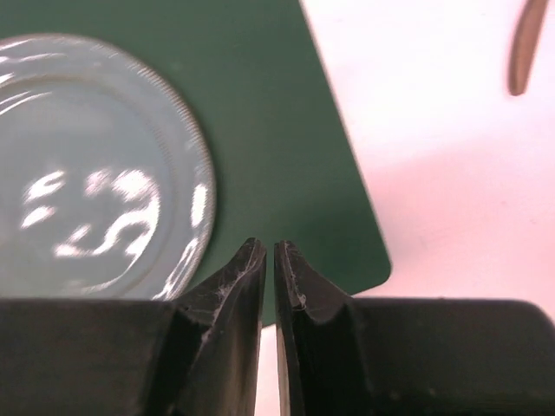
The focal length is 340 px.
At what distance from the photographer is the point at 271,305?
0.861 ft

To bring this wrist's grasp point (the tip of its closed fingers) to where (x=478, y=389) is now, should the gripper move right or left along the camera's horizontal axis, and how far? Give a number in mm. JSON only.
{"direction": "right", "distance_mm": 20}

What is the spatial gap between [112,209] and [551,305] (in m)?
0.356

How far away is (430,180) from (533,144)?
0.305 feet

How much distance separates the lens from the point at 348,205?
0.868ft

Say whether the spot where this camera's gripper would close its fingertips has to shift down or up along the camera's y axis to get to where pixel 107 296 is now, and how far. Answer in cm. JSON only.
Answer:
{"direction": "down", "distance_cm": 4.7}

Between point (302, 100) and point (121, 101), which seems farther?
point (302, 100)

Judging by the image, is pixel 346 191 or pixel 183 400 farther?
pixel 346 191

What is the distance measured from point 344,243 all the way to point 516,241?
0.144 meters

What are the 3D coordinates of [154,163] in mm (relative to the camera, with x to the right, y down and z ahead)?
(-86, -30, 244)

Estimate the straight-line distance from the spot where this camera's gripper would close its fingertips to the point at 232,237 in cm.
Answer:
11.3

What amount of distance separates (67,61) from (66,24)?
0.128ft

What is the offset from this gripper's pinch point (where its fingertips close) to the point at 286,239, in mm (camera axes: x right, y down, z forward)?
(11, 8, 112)

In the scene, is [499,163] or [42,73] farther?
[499,163]

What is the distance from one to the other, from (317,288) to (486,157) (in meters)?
0.251

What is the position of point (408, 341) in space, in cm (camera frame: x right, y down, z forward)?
(1.2, 1.2, 3.1)

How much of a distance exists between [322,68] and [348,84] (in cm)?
2.4

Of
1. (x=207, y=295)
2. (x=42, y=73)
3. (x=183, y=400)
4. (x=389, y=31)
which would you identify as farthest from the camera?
(x=389, y=31)

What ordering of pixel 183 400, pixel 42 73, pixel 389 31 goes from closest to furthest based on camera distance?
pixel 183 400 → pixel 42 73 → pixel 389 31

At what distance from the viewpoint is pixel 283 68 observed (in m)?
0.260

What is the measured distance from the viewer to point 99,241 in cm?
24.5

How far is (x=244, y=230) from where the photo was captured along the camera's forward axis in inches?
10.20

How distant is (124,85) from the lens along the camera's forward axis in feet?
0.771

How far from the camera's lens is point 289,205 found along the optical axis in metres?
0.262

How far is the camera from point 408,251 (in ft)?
0.883

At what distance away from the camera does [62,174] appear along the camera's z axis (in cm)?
24.2

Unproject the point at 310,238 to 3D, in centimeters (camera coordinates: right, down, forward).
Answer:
(2.7, 2.6, 26.3)
